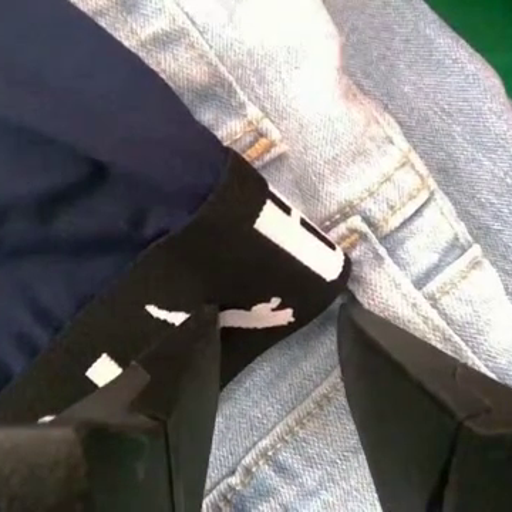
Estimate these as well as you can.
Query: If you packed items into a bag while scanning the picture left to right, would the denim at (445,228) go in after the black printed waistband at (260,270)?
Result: yes
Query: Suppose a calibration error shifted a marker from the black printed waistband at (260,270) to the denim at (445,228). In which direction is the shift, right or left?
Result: right
